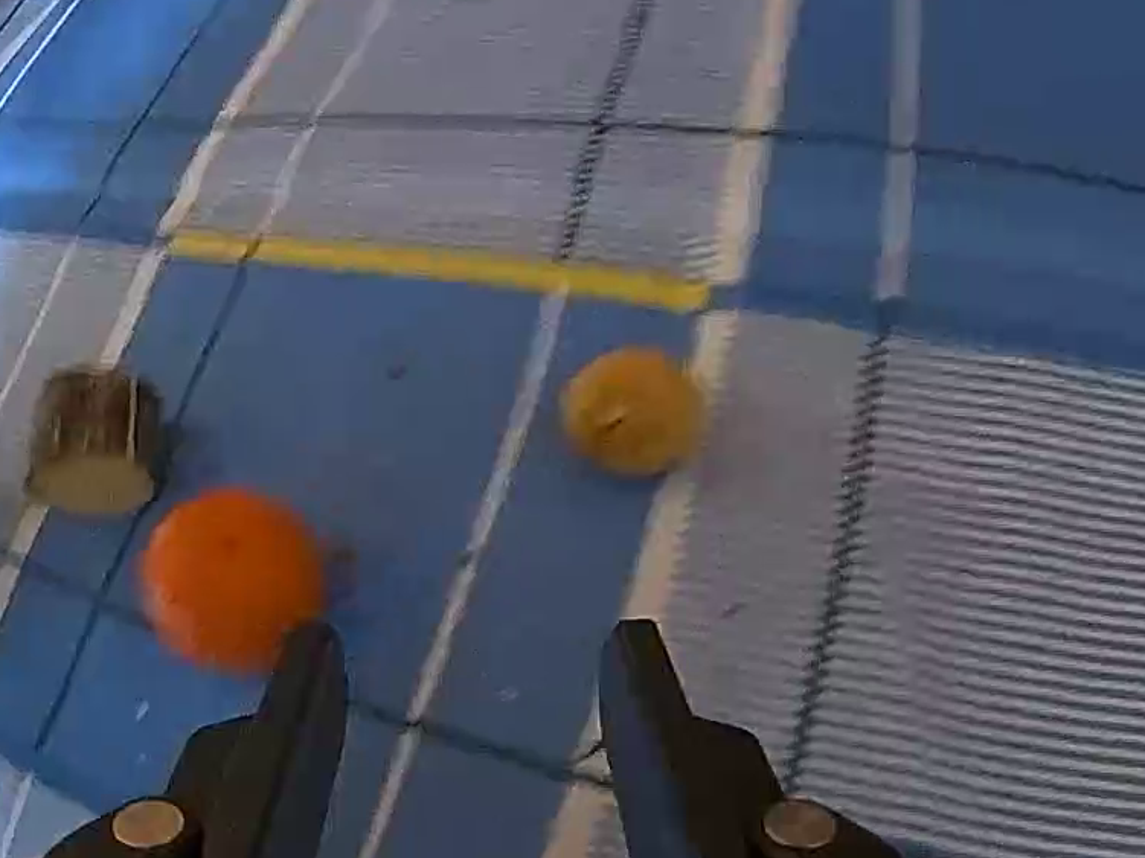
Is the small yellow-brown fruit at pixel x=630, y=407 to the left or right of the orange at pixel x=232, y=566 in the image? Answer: right
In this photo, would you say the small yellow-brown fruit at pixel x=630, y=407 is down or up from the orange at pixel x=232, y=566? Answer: up
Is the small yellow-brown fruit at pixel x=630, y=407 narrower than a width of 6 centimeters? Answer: Yes
